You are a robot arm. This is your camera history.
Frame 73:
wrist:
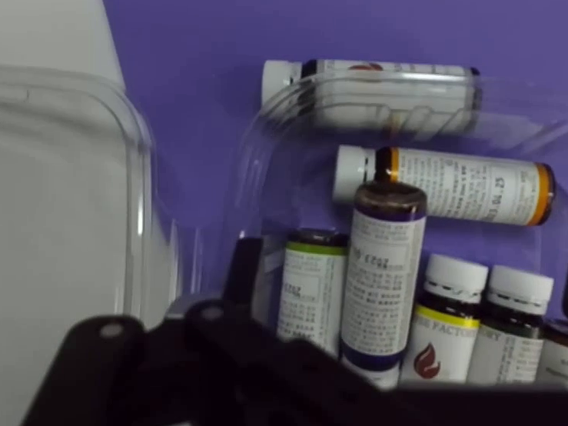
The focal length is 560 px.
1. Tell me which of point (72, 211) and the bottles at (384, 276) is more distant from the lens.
Point (72, 211), it's more distant.
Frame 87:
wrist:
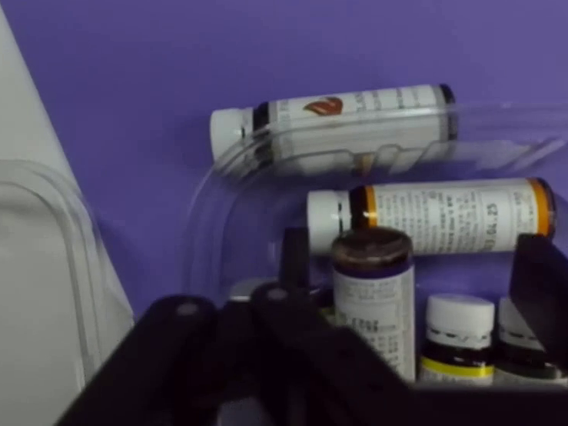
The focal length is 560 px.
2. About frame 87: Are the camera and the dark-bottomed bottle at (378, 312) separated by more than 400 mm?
no
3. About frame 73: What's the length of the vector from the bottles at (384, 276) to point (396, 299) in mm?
approx 10 mm
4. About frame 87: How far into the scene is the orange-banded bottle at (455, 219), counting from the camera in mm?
Somewhere near 173 mm.
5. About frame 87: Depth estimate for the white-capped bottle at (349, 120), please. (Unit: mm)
About 174 mm.
